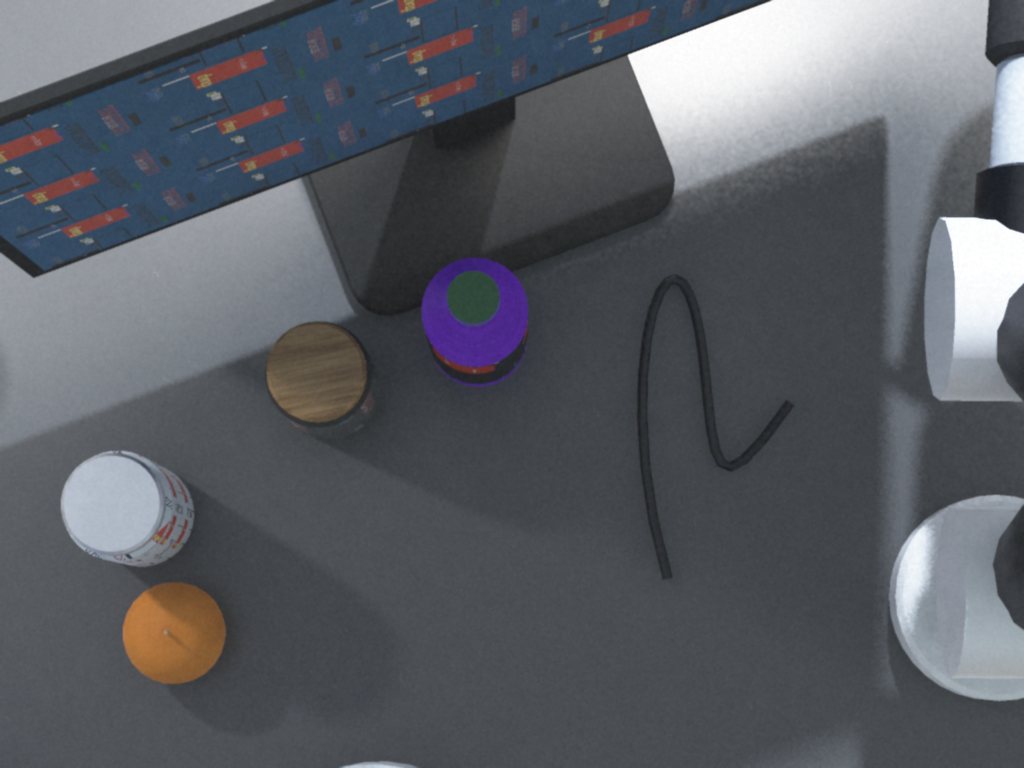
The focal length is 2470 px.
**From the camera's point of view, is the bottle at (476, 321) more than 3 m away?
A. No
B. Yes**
A

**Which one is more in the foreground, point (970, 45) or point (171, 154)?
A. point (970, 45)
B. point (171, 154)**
B

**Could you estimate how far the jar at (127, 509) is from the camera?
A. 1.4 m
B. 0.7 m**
A

